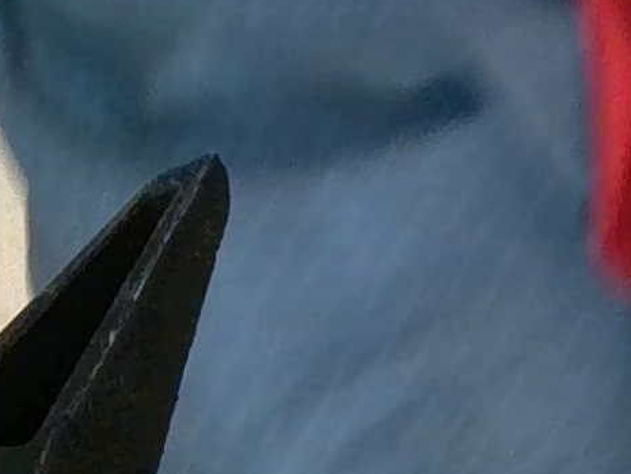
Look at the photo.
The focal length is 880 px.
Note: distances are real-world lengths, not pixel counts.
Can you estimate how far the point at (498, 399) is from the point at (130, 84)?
10.2 centimetres

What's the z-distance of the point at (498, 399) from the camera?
19.2 centimetres

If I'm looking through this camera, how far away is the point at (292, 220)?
18.1 centimetres

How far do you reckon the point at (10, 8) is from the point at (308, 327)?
9.5 centimetres

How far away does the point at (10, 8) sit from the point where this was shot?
20.5 centimetres

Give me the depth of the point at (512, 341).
18.7 centimetres

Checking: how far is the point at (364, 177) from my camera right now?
17.8 centimetres

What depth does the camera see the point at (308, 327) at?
18.9 centimetres

